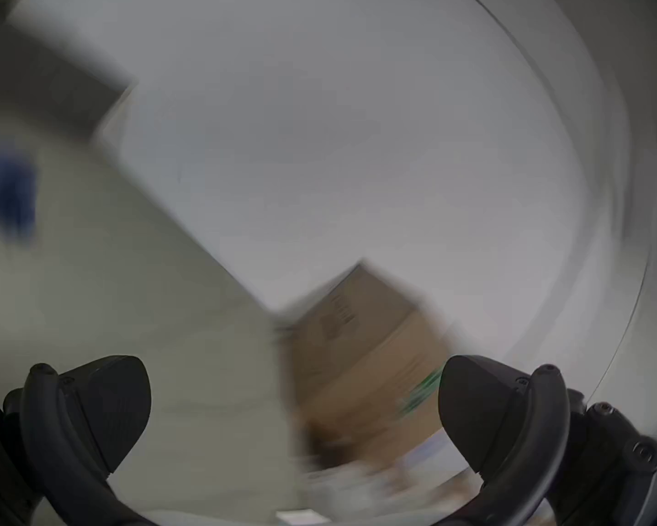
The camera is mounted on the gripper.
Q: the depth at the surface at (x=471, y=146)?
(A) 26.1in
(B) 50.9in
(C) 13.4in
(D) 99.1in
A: (B) 50.9in
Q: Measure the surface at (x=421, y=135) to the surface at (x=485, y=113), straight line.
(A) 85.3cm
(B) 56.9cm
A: (B) 56.9cm
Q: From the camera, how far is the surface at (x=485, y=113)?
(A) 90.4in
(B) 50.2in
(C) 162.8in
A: (B) 50.2in
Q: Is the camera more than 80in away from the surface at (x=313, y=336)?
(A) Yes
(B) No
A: (B) No
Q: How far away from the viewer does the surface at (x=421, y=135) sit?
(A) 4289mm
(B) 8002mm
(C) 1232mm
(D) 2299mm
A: (C) 1232mm
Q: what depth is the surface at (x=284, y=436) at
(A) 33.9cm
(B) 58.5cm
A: (B) 58.5cm
